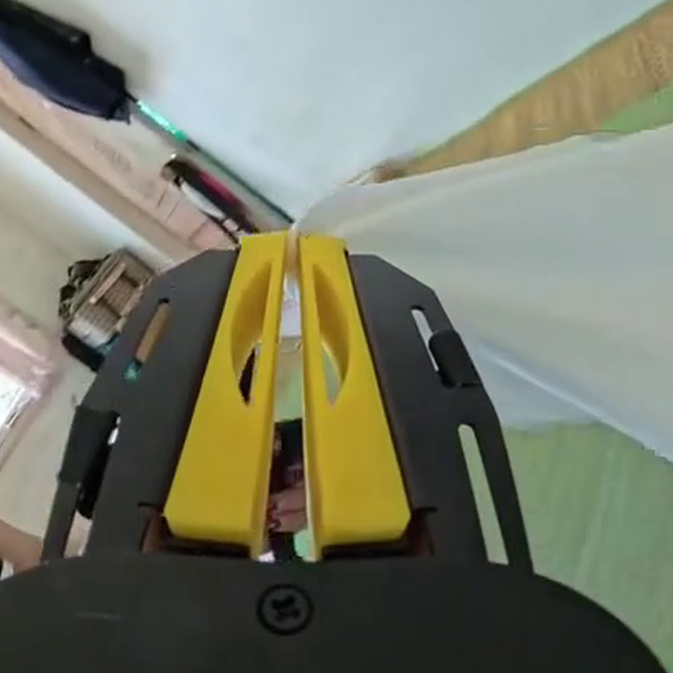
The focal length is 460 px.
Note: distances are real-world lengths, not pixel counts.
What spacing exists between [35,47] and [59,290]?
255.9 centimetres

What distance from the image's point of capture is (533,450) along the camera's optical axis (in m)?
0.589

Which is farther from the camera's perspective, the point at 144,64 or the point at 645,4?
the point at 144,64

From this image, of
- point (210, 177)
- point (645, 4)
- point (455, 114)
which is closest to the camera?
point (645, 4)

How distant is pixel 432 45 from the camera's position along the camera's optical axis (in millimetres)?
1018

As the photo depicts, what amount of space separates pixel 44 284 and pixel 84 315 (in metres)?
0.999

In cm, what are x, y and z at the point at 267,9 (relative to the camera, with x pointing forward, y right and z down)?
(107.7, -18.0, -90.5)

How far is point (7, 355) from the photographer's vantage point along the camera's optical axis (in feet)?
10.534

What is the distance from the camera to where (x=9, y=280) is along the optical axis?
3.244 meters

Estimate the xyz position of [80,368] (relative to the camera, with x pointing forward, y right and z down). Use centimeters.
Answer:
(375.8, -224.4, 35.5)

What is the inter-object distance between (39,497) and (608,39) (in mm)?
4301

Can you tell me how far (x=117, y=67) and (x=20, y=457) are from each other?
3145 mm

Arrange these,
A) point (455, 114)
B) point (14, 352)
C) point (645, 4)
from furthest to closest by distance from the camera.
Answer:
point (14, 352), point (455, 114), point (645, 4)

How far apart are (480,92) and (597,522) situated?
105.1cm

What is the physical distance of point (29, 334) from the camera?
3.283m

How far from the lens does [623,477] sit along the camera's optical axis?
456mm

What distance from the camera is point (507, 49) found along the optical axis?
0.949 m

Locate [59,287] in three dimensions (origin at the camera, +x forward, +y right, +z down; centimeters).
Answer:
(346.1, -232.2, -34.5)

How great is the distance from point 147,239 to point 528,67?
238.7 centimetres

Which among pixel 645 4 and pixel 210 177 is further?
pixel 210 177

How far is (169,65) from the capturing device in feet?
4.536

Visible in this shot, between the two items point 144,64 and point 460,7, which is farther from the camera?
point 144,64

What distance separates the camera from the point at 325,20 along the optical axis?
1057 millimetres
